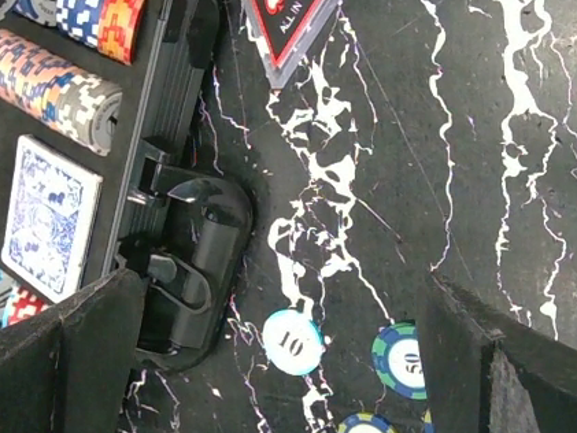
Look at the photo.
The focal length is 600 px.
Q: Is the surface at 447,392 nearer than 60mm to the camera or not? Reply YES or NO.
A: NO
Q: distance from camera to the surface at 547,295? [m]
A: 0.274m
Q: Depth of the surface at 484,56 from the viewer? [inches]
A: 10.6in
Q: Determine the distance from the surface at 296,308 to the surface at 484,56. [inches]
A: 6.8in
